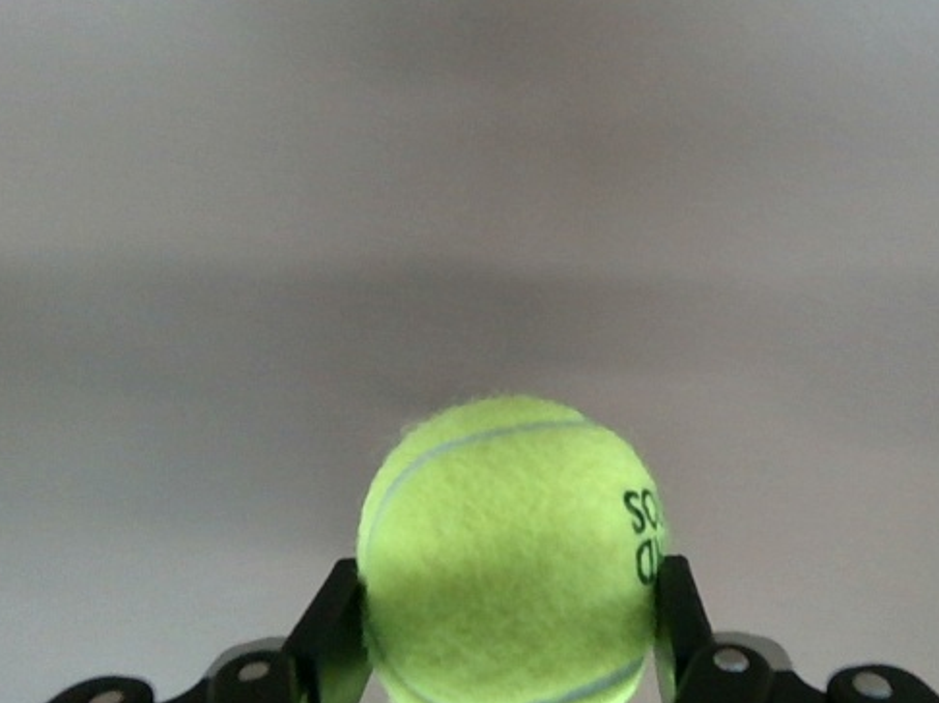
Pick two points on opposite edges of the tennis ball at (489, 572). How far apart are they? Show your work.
True span ≈ 5.4 cm
Edges: (357, 555), (652, 594)
Span in pixels = √((652 - 357)² + (594 - 555)²) = 298 px
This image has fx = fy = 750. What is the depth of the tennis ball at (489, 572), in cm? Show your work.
Distance = focal length · true span / span in pixels = 750 · 5.4 / 298 = 13.6 cm
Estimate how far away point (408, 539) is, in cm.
12.8
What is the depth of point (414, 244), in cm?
26.0
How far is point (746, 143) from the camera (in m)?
0.230
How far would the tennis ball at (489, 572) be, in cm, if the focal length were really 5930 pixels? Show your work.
Distance = focal length · true span / span in pixels = 5930 · 5.4 / 298 = 107.5 cm
